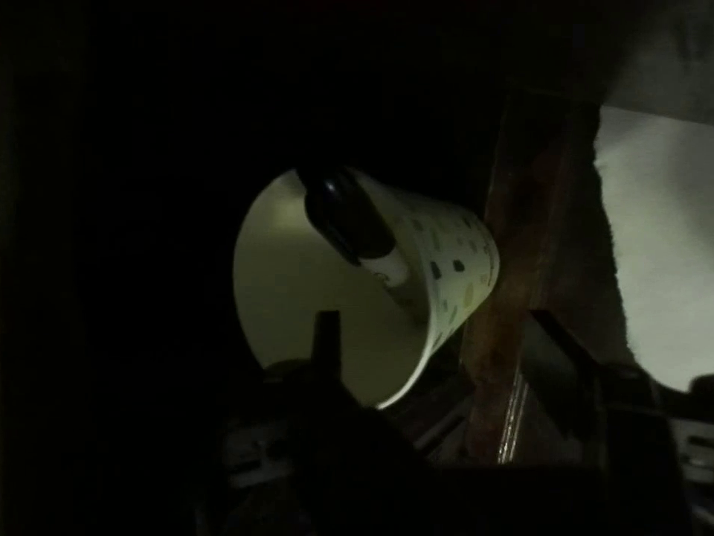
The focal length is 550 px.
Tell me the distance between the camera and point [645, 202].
About 24.0 centimetres.

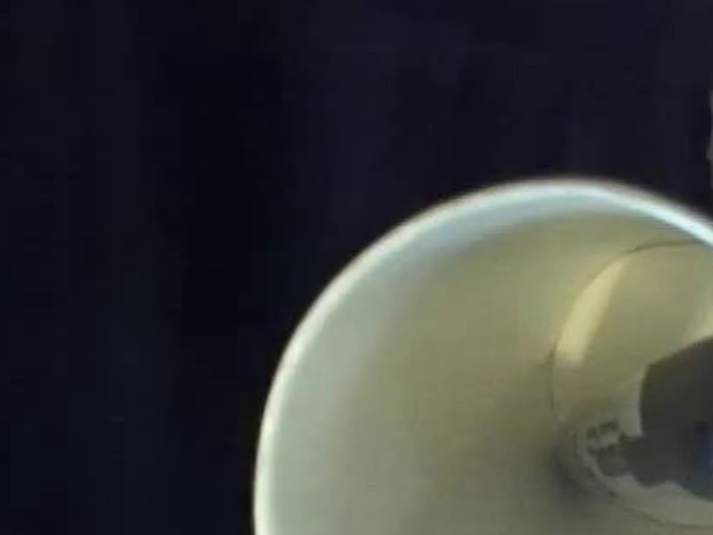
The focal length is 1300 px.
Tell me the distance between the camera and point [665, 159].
About 35.9 centimetres.

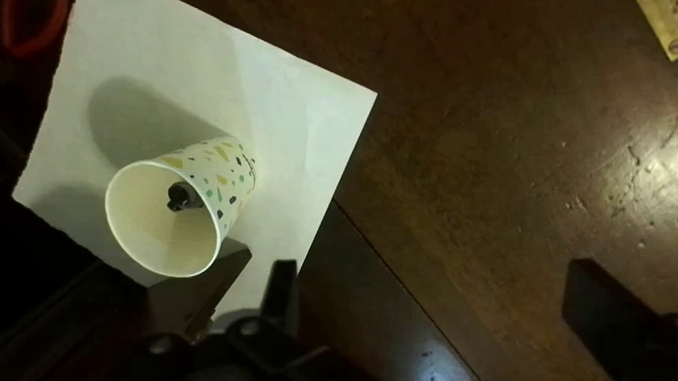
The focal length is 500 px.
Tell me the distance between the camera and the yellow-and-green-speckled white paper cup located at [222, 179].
About 37.1 centimetres.

